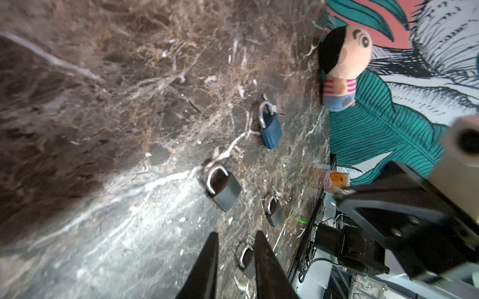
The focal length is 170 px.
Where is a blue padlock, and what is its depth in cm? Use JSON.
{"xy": [270, 127], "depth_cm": 22.7}
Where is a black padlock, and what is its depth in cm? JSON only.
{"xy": [225, 190], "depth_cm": 17.3}
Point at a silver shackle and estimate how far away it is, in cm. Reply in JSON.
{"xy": [217, 166], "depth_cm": 17.4}
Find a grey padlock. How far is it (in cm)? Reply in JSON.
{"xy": [247, 254], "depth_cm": 23.1}
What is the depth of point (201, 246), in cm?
17.1
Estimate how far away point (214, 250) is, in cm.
7.8
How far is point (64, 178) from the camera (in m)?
0.091
